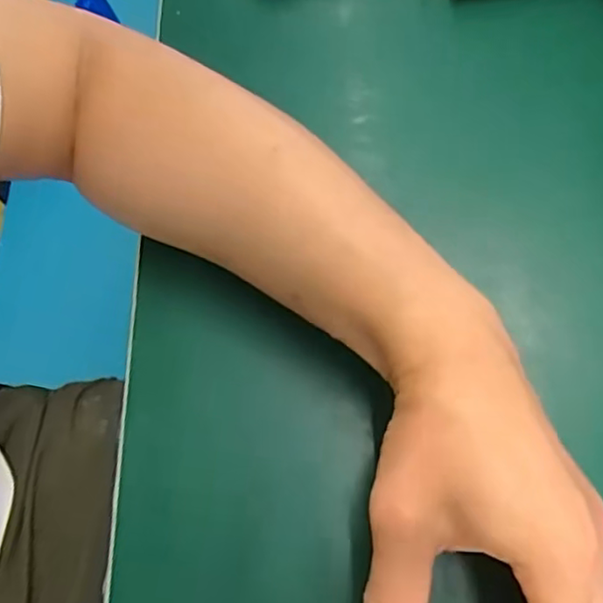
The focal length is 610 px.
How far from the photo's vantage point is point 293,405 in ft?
1.12

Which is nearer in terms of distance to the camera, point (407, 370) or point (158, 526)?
point (407, 370)

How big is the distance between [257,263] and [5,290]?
1046mm

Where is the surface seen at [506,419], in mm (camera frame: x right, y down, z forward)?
(79, 45, 231)

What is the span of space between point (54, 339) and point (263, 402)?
95.4cm

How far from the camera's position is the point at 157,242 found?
342 millimetres

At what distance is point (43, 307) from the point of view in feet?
3.92

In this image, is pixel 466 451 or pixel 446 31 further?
pixel 446 31

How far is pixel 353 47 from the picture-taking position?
1.576ft

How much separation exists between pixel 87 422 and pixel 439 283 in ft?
1.06

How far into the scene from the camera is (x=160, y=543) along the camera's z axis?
346mm

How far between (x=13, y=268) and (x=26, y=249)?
4.2 cm

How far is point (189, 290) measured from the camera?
34.7 centimetres

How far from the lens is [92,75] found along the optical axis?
28.6 cm

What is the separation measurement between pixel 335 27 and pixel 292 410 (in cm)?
30.3

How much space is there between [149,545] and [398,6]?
1.291 ft

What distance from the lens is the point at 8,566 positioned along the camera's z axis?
0.43 m

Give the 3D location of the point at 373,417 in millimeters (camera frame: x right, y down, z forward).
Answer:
(38, 59, 320)

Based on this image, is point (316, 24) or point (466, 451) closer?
point (466, 451)

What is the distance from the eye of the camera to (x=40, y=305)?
3.915 ft

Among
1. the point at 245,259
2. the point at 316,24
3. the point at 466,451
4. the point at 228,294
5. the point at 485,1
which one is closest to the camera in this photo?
the point at 466,451

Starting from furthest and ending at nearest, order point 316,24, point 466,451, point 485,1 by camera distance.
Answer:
1. point 316,24
2. point 485,1
3. point 466,451

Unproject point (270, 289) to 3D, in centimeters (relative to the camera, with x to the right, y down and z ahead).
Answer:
(-1.4, -0.7, 30.3)
